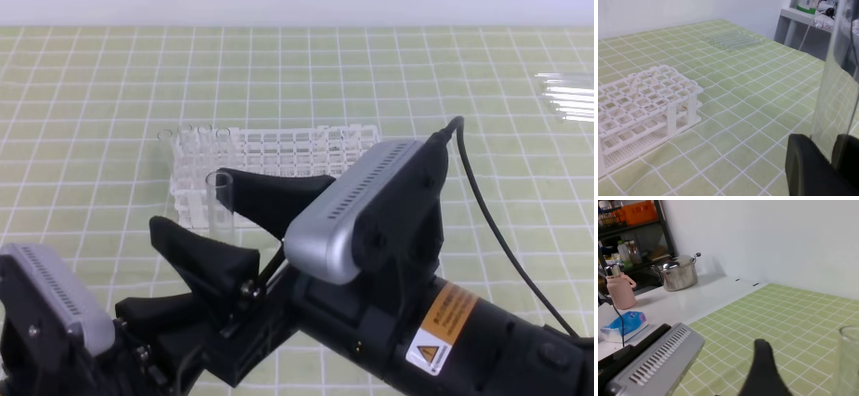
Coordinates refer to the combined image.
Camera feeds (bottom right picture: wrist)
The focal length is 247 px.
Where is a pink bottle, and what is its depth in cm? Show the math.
Pixel: (620, 289)
Opposite edges: (618, 274), (627, 308)
Span in pixels = √((627 − 618)² + (308 − 274)²) = 35 px
Real span ≈ 16.9 cm
Distance from the camera = focal length × real span / span in pixels = 247 × 16.9 / 35 = 119.3 cm
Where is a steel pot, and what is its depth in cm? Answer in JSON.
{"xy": [679, 273], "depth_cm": 132.1}
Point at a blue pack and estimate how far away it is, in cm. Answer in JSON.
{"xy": [627, 324], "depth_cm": 91.5}
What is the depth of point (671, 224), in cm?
179.3
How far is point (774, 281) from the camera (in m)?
1.087
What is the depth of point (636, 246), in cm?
191.7
